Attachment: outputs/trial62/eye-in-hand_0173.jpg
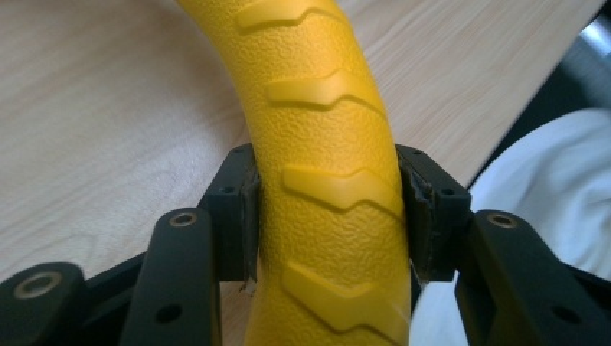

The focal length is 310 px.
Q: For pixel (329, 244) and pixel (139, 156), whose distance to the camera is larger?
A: pixel (139, 156)
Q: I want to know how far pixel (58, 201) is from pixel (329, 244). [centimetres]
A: 10.8
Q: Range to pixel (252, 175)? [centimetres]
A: 8.7
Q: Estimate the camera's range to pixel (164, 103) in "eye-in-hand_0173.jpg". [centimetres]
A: 13.8
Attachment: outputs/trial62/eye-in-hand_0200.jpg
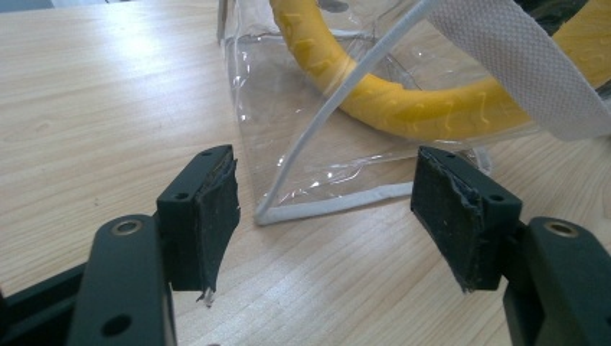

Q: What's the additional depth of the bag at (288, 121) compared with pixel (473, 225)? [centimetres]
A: 19.9
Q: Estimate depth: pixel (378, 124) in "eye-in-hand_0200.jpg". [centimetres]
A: 26.7
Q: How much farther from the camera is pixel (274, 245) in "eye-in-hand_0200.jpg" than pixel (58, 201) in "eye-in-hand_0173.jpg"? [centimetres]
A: 8.2
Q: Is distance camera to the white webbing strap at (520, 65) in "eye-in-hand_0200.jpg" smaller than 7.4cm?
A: no
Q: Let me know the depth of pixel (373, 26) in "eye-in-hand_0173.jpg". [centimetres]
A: 18.3
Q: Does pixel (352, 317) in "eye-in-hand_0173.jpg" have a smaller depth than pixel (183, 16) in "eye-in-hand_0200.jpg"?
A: yes
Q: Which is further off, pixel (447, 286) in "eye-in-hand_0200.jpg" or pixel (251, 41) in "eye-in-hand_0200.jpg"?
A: pixel (251, 41) in "eye-in-hand_0200.jpg"
